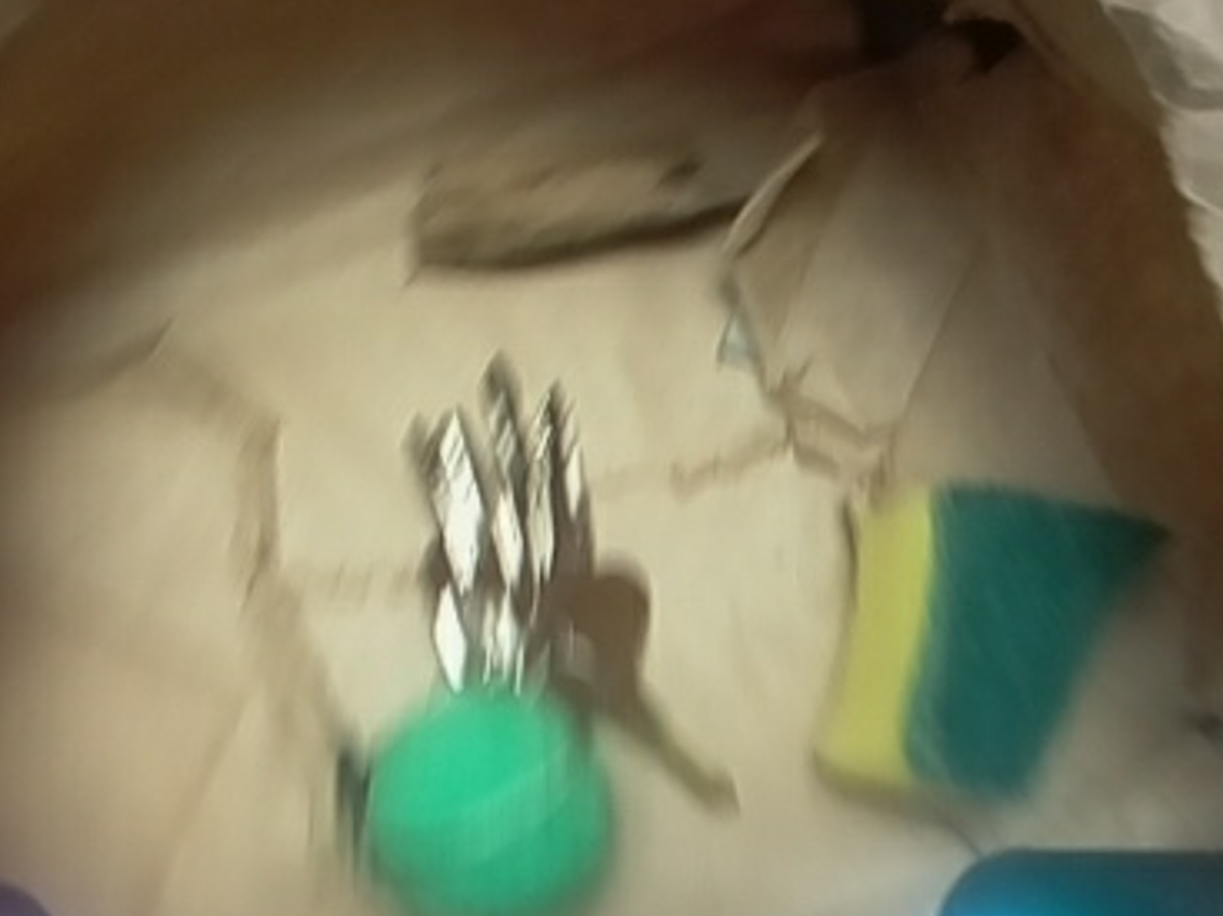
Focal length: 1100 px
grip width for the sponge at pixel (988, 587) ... 1.5 inches.
